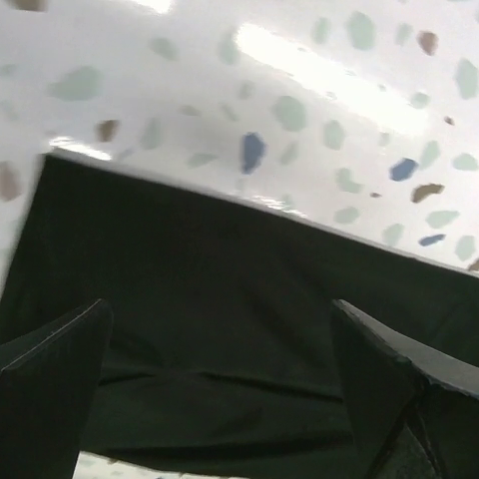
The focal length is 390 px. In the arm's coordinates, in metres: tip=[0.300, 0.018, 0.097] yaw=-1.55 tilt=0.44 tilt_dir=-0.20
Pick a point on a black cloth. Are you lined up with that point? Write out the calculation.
Black cloth: pixel (221, 383)
Where the gripper would land: (208, 229)
Offset right in the picture ≈ 0.006 m
Offset up in the picture ≈ -0.115 m
Picture right, in the arm's axes = (cos(yaw), sin(yaw)) = (cos(-1.55), sin(-1.55)) = (0.021, -1.000)
Picture up, in the arm's axes = (-sin(yaw), cos(yaw)) = (1.000, 0.021)
Move = offset right × picture right + offset up × picture up = 0.006 × (0.021, -1.000) + (-0.115) × (1.000, 0.021) = (-0.115, -0.008) m
Target = tip + move = (0.300, 0.018) + (-0.115, -0.008) = (0.185, 0.010) m
Length of the move = √((-0.115)² + (-0.008)²) = 0.115 m
Lined up (within 0.02 m)? 0.115 ≥ 0.02, so no
